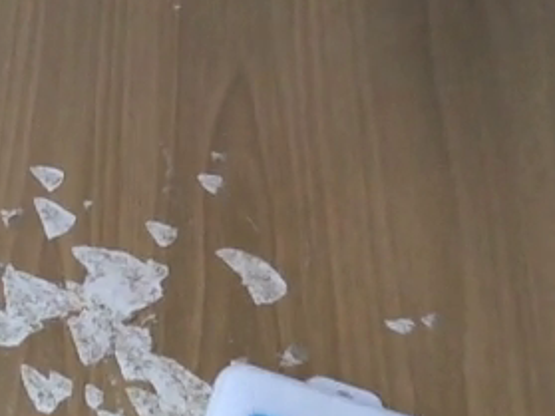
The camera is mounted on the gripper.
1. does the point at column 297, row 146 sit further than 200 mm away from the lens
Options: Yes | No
Yes
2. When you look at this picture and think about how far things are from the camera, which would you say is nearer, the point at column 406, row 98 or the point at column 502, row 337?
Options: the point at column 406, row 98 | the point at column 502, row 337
the point at column 502, row 337
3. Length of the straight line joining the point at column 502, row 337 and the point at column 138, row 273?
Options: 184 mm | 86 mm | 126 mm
126 mm
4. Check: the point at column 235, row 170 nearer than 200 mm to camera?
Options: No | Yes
No
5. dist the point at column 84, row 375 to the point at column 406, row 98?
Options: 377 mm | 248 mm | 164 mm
164 mm
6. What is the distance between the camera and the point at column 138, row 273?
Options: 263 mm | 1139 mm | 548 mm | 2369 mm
263 mm
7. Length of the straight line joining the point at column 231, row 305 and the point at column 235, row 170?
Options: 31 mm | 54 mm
54 mm
